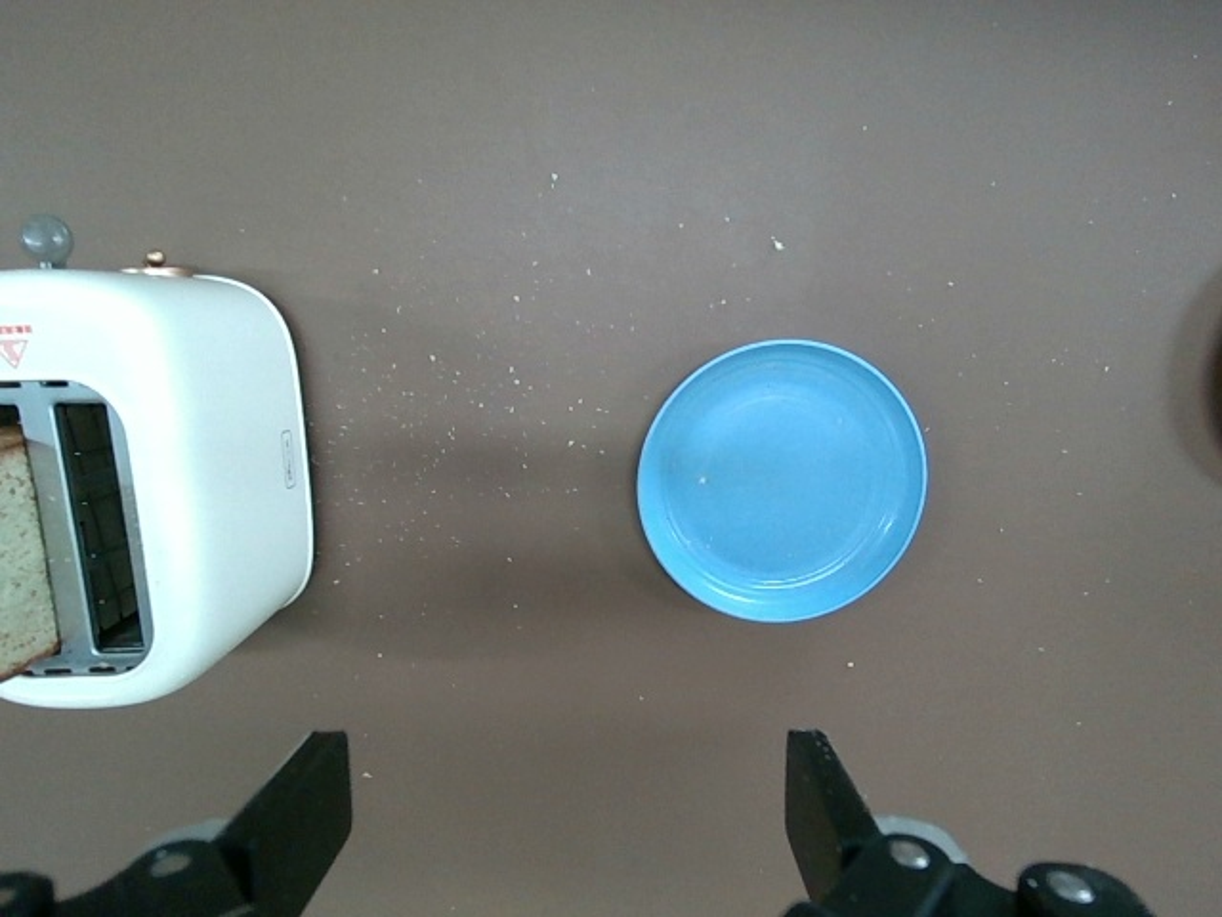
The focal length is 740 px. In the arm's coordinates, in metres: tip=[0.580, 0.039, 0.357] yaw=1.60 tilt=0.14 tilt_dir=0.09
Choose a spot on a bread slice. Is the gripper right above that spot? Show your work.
Bread slice: at (27, 610)
Spot straight below the gripper: (598, 439)
Offset right in the picture ~ -0.271 m
Offset up in the picture ~ -0.043 m
Picture right, in the arm's axes = (cos(yaw), sin(yaw)) = (cos(1.60), sin(1.60)) = (-0.029, 1.000)
Picture up, in the arm's axes = (-sin(yaw), cos(yaw)) = (-1.000, -0.029)
Move = offset right * picture right + offset up * picture up = -0.271 * (-0.029, 1.000) + (-0.043) * (-1.000, -0.029) = (0.051, -0.270) m
Target = tip + move = (0.580, 0.039) + (0.051, -0.270) = (0.631, -0.231) m
Length of the move = sqrt(0.051**2 + (-0.270)**2) = 0.275 m
Lined up (within 0.02 m)? 0.275 >= 0.02, so no
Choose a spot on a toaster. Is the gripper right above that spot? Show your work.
Toaster: at (149, 383)
Spot straight below the gripper: (598, 439)
Offset right in the picture ~ -0.207 m
Offset up in the picture ~ 0.062 m
Picture right, in the arm's axes = (cos(yaw), sin(yaw)) = (cos(1.60), sin(1.60)) = (-0.029, 1.000)
Picture up, in the arm's axes = (-sin(yaw), cos(yaw)) = (-1.000, -0.029)
Move = offset right * picture right + offset up * picture up = -0.207 * (-0.029, 1.000) + 0.062 * (-1.000, -0.029) = (-0.056, -0.209) m
Target = tip + move = (0.580, 0.039) + (-0.056, -0.209) = (0.524, -0.170) m
Length of the move = sqrt((-0.056)**2 + (-0.209)**2) = 0.216 m
Lined up (within 0.02 m)? 0.216 >= 0.02, so no
